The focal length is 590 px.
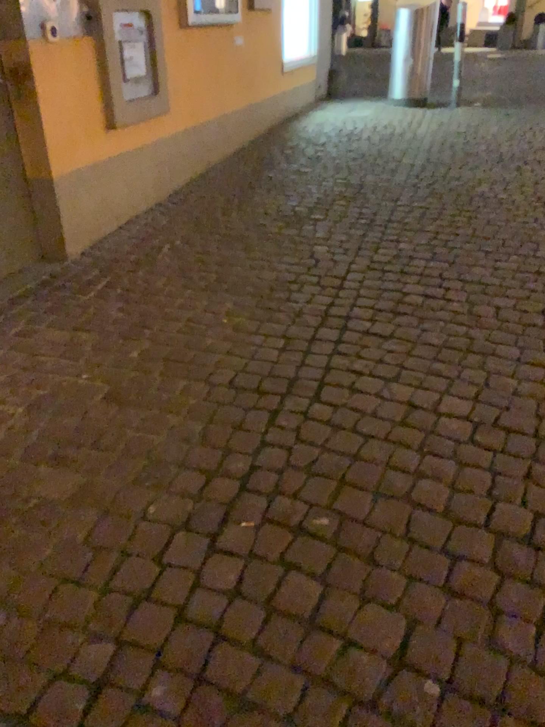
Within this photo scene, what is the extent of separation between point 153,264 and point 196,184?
150cm

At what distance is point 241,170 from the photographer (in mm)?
4746

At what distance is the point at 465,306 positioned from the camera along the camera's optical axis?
103 inches

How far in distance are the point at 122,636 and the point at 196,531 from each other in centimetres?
33

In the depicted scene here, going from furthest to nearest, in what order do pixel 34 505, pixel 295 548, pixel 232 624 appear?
pixel 34 505, pixel 295 548, pixel 232 624

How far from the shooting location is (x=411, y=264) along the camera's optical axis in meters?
3.09

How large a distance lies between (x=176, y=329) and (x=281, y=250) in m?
1.03

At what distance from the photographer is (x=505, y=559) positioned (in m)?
1.44

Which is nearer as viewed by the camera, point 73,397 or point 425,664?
point 425,664

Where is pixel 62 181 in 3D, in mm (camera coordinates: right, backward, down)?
(-1066, -3027, -887)

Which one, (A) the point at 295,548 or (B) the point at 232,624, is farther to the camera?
(A) the point at 295,548

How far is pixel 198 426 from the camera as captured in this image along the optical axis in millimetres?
1963

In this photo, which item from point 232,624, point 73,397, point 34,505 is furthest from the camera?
point 73,397

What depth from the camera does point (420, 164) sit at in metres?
4.84

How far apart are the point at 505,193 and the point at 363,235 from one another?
4.18ft

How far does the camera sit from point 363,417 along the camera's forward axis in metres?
1.97

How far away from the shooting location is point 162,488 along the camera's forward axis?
1.72m

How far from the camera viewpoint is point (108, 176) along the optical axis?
3.44m

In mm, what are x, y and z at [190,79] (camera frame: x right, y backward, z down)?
(-591, -4320, -2009)

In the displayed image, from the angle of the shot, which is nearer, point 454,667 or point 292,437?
point 454,667

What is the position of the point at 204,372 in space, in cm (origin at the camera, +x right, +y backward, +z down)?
(-25, -224, 6)

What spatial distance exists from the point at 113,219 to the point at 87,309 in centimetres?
112

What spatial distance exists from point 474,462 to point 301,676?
0.82 meters
